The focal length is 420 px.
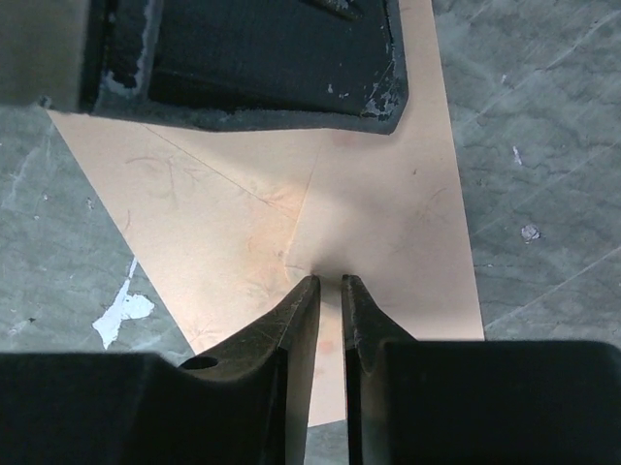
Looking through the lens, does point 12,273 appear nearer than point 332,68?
No

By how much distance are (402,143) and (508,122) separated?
0.107ft

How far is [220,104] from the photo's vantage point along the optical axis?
6.7 cm

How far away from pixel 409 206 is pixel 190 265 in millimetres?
79

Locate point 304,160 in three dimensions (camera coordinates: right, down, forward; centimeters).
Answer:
(-0.2, -2.2, 13.0)

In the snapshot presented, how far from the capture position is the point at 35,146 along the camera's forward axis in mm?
134

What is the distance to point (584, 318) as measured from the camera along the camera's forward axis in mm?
156

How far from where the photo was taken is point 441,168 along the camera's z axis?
128 millimetres

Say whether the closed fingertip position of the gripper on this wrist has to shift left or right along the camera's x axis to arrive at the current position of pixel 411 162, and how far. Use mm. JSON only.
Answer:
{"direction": "right", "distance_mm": 24}

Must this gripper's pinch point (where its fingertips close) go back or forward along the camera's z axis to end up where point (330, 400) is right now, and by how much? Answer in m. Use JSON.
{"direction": "forward", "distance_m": 0.034}

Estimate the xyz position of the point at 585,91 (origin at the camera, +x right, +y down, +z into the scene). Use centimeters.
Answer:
(8.0, -4.1, 11.5)

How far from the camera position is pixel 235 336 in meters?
0.092

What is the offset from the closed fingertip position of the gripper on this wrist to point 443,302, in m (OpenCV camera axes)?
(0.043, 0.008, 0.005)

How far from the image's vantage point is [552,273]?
0.482 ft

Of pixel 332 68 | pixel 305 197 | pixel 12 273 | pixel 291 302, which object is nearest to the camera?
pixel 332 68

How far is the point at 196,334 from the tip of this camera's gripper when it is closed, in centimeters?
5.9

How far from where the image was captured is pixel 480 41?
4.36 inches

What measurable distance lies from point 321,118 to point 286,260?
0.067m

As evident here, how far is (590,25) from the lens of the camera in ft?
0.350

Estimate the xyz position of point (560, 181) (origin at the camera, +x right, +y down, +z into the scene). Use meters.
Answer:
(0.081, -0.016, 0.129)

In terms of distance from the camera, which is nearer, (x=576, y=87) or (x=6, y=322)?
(x=576, y=87)

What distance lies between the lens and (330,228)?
141mm

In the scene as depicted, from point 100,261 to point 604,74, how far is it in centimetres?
17.2

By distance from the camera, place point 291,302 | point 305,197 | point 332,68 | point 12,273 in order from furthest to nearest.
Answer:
point 12,273 > point 305,197 > point 291,302 > point 332,68

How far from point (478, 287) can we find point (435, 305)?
0.018 m

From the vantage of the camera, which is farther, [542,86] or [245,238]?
[245,238]

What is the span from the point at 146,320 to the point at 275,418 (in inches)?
4.31
